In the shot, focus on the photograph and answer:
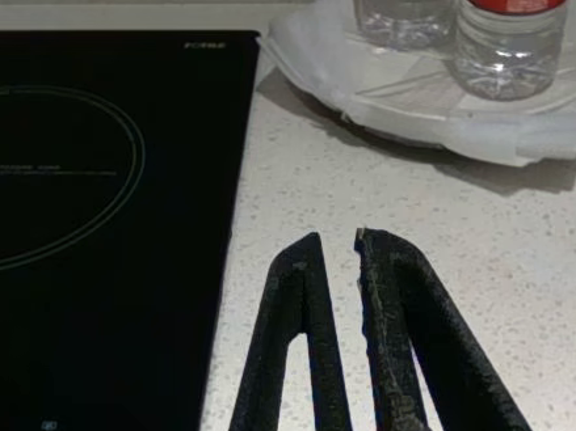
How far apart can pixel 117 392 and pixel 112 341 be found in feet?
0.11

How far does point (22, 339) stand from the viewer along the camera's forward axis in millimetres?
423

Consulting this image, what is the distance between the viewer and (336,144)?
0.55 metres

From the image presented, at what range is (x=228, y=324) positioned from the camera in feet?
1.42

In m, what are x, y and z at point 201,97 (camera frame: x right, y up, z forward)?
(-0.060, 0.079, 0.587)

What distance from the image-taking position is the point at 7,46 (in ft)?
2.12

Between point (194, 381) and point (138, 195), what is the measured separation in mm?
149

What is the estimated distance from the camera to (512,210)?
1.632 feet

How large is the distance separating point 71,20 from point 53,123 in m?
0.14

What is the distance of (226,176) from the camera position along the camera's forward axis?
521mm

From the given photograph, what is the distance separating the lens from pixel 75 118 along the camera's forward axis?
57.2 cm

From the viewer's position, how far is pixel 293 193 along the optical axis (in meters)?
0.51

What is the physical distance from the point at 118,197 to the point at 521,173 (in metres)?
0.25

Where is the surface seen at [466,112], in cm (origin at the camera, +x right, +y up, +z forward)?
(10.6, 6.1, 51.5)

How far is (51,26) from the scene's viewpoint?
0.67 meters

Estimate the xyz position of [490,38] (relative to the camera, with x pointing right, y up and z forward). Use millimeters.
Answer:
(119, 104, 511)

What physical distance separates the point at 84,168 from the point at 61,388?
17.3 centimetres

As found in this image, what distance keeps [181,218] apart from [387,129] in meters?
0.14
